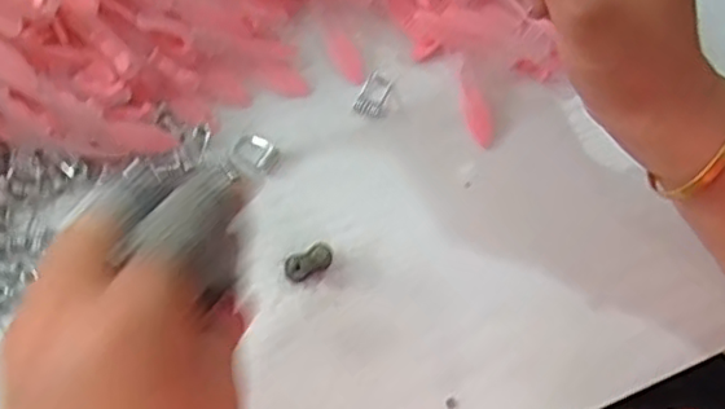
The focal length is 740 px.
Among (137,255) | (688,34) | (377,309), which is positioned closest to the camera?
(137,255)

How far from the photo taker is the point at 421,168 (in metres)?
0.37

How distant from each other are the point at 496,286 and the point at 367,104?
0.11 meters

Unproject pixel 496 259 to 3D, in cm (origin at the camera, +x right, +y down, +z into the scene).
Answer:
(6.5, 2.7, 35.7)

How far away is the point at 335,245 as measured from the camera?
14.02 inches

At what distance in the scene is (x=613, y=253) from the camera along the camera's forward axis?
0.36m

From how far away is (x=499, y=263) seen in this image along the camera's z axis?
0.36 meters

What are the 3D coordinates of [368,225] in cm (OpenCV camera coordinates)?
(0.3, 1.0, 35.9)

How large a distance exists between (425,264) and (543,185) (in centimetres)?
7.5

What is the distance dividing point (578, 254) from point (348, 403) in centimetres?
13.2

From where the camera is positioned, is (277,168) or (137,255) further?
(277,168)

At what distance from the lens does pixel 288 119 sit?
1.249ft

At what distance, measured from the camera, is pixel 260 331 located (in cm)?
33.8

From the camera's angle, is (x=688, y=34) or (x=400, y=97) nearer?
(x=688, y=34)

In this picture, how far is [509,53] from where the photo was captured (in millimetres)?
377

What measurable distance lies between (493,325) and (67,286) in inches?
8.02

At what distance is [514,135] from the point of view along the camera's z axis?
37.8 centimetres

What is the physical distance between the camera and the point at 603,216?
0.37 metres

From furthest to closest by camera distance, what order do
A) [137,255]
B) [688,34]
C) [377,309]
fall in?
[377,309] → [688,34] → [137,255]

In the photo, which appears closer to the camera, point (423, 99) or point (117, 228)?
point (117, 228)

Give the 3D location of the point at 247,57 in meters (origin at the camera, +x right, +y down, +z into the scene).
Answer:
(-0.059, -0.075, 0.379)

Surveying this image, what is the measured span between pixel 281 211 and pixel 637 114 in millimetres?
169

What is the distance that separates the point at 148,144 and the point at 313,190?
8.3 centimetres
